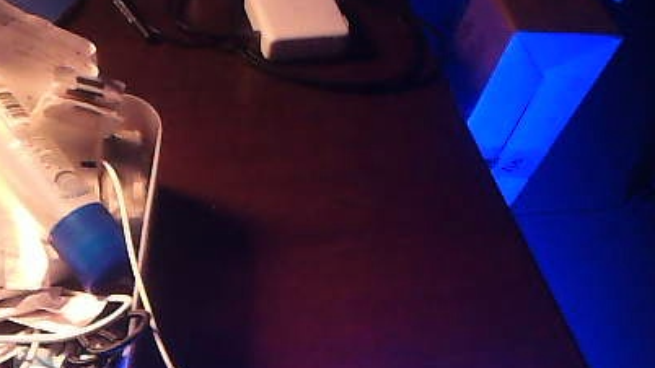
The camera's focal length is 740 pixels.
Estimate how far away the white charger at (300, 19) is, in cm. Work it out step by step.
Physical size ≈ 8.6 cm
Opposite edges: (250, 22), (345, 17)
Apparent size = √((345 − 250)² + (22 − 17)²) = 95 px
Distance from the camera = focal length × physical size ÷ apparent size = 740 × 8.6 ÷ 95 = 67.0 cm
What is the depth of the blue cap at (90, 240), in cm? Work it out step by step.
Physical size ≈ 4.7 cm
Opposite edges: (69, 213), (118, 277)
Apparent size = √((118 − 69)² + (277 − 213)²) = 81 px
Distance from the camera = focal length × physical size ÷ apparent size = 740 × 4.7 ÷ 81 = 42.9 cm
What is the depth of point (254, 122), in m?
0.61
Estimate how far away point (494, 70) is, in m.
0.73
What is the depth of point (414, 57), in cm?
69.2
